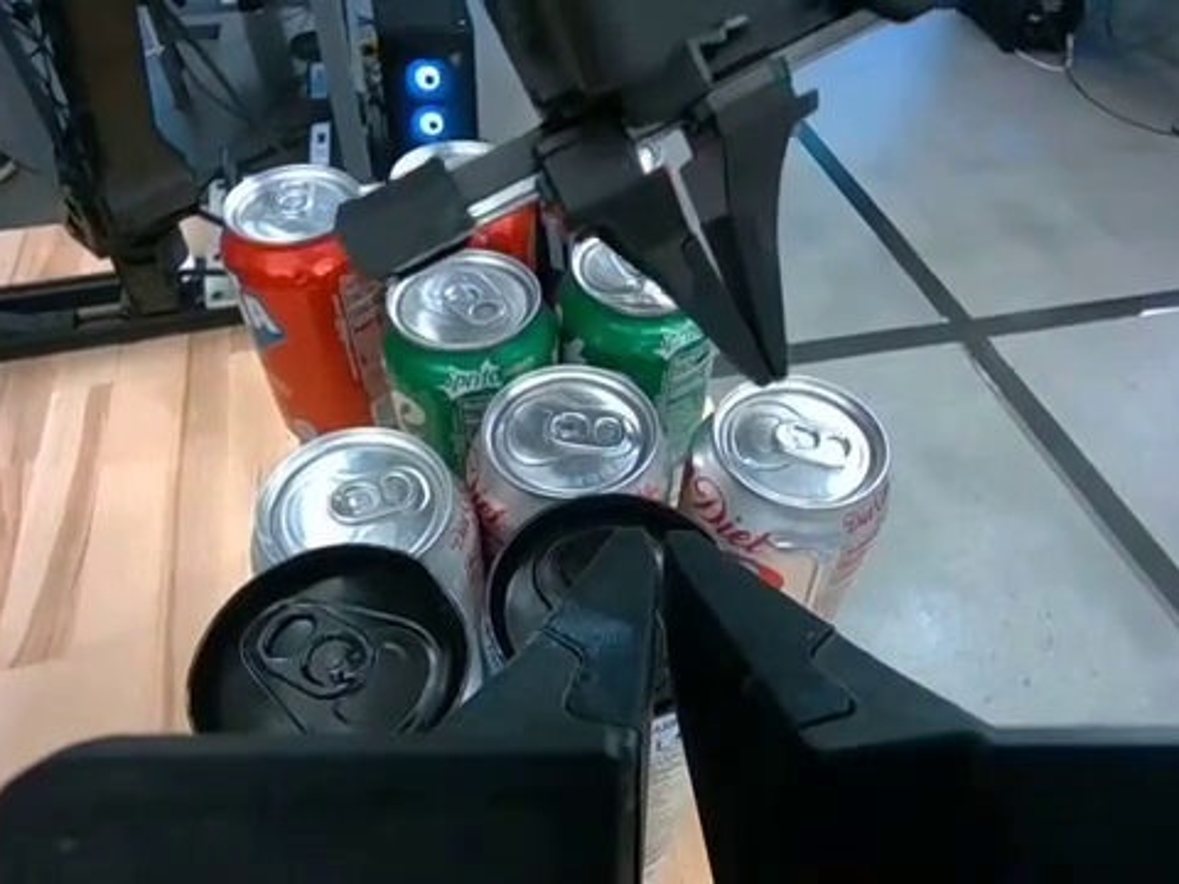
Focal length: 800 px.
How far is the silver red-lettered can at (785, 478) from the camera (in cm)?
24.0
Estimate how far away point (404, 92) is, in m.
2.048
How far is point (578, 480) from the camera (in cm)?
23.4
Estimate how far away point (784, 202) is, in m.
2.393
